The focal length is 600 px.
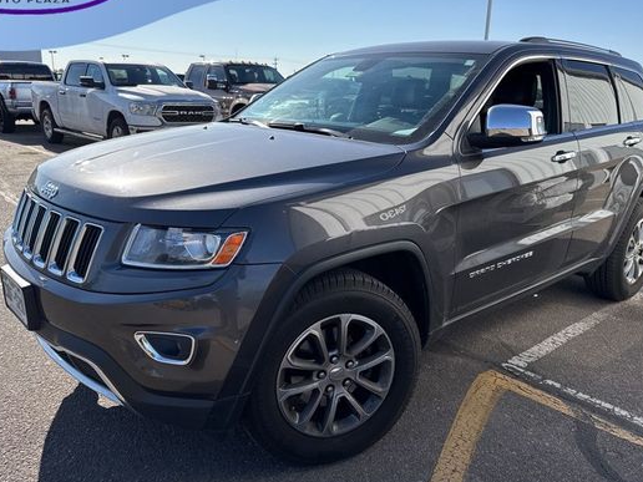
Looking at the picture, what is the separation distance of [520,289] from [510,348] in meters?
0.50

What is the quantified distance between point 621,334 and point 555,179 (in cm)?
132

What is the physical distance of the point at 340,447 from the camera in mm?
2606

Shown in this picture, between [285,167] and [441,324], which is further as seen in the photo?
[441,324]

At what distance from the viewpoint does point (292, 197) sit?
7.45ft

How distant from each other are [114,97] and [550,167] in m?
9.61

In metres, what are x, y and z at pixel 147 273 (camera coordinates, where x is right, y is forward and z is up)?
(-0.61, 2.13, -0.11)

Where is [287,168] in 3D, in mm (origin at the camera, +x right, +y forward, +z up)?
(-140, 2453, 295)

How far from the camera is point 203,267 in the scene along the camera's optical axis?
2.12m

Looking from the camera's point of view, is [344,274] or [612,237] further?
[612,237]

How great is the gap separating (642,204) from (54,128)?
12867 mm

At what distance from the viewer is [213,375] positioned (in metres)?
2.18

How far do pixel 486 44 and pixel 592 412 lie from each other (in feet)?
6.88

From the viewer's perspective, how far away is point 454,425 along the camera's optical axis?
9.65 feet

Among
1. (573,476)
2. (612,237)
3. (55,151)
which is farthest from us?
(55,151)

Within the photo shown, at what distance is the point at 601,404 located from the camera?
317 cm

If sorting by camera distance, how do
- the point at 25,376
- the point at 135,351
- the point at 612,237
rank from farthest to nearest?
the point at 612,237
the point at 25,376
the point at 135,351

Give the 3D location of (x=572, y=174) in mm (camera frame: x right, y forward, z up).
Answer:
(1523, 3641, 401)

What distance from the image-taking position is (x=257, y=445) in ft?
8.85

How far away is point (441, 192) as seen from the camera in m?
2.75

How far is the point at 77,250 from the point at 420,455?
5.59 feet

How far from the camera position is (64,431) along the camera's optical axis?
2808mm
